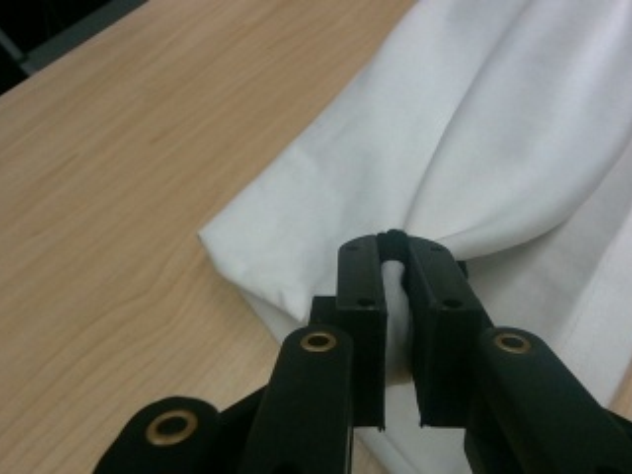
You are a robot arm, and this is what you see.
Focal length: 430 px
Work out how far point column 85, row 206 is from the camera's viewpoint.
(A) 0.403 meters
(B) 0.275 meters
(B)
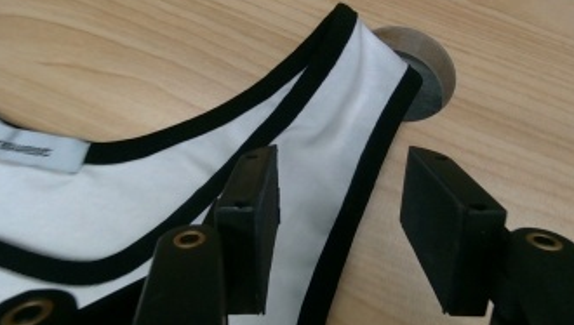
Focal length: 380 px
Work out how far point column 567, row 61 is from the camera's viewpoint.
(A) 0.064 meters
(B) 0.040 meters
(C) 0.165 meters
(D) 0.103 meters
(C)
